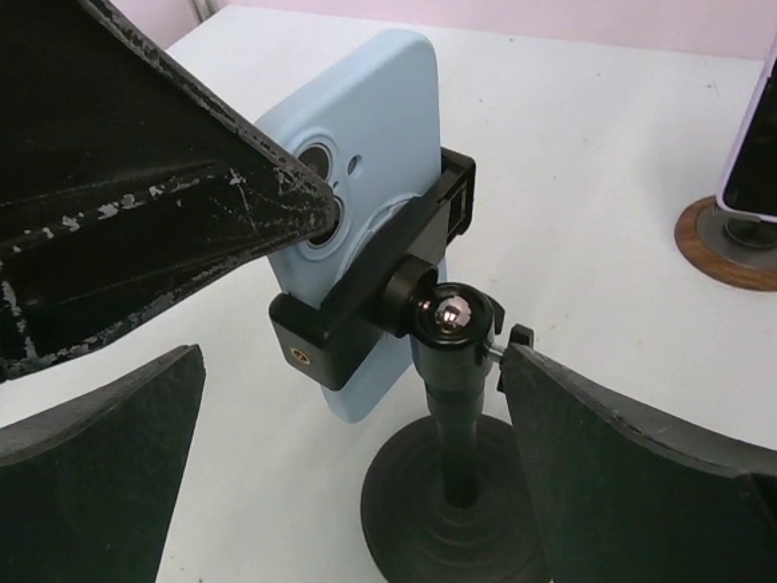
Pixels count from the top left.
The fingertips would come level with the phone at x=363, y=125 after a forward move of 4.8 cm.
As far as I can tell, the black clamp stand at x=451, y=532 is 28.5 cm from the camera.
